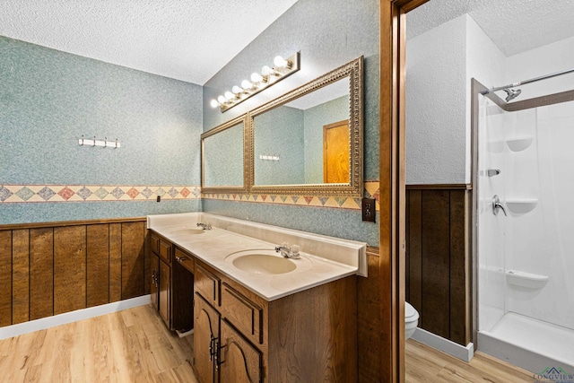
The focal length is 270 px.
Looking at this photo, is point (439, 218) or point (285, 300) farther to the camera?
point (439, 218)

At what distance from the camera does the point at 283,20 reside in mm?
1825

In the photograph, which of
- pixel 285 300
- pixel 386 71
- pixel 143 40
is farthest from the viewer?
pixel 143 40

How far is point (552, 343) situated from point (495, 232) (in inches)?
31.3

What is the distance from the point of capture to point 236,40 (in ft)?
7.11

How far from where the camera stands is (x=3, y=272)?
2109mm

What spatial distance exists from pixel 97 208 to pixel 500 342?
3311 mm

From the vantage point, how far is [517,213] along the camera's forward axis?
2320mm

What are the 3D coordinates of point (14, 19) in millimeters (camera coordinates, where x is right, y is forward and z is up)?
(-1893, 1887, 1197)

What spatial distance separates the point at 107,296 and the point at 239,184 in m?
1.64

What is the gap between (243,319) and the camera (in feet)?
3.59

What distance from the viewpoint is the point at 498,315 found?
7.05ft

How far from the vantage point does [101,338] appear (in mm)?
2080

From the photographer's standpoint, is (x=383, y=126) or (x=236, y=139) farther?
(x=236, y=139)

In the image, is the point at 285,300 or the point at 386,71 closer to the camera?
the point at 285,300

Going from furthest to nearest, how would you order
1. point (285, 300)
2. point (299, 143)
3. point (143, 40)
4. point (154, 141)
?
point (154, 141) → point (143, 40) → point (299, 143) → point (285, 300)

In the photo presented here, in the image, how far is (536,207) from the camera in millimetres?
2230

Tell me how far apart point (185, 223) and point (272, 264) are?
160 cm

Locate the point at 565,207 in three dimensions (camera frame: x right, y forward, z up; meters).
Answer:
(2.15, 2.09, -0.12)

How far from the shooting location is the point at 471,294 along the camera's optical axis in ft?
6.01

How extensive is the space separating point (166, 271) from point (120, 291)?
2.95 ft

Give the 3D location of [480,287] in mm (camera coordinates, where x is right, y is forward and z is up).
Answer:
(1367, 1919, -679)

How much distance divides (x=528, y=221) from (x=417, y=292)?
3.88ft
